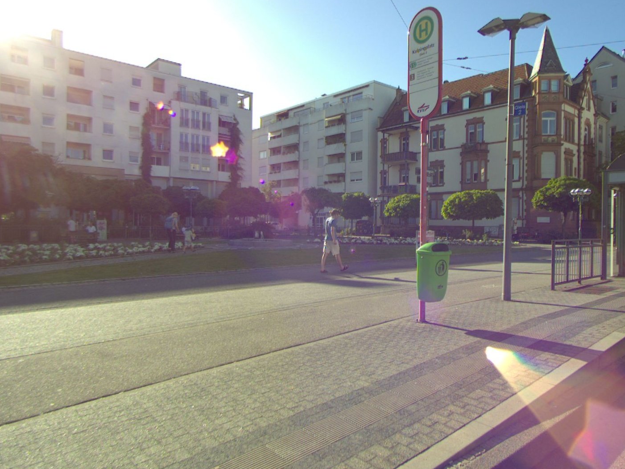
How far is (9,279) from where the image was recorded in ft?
34.7

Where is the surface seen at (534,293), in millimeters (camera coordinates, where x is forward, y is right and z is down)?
(7783, 3934, 1010)

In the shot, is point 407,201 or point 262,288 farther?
point 407,201

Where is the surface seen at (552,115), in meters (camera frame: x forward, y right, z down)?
(41.77, 23.11, -10.95)

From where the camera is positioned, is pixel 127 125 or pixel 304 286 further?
pixel 127 125

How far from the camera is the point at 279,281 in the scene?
11158 millimetres

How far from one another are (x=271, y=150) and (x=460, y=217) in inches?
1555

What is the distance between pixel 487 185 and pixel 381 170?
50.7 ft

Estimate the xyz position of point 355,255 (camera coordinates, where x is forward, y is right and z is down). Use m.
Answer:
(18.15, 1.79, 0.84)

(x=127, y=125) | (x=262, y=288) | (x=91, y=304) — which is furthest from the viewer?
(x=127, y=125)

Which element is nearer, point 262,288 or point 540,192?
point 262,288

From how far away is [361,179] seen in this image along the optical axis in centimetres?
6100

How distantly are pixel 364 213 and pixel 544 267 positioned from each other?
40.0m

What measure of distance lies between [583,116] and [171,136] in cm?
4573

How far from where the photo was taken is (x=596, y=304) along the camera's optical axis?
258 inches

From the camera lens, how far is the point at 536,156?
4270cm

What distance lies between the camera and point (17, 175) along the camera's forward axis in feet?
80.3

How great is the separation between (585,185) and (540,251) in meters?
12.8

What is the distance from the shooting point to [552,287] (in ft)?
27.9

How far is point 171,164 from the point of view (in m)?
52.6

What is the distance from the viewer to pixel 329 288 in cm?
951

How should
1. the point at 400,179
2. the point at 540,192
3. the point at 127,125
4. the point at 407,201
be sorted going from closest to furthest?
the point at 540,192
the point at 407,201
the point at 127,125
the point at 400,179

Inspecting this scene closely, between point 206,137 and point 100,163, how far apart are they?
12.8m
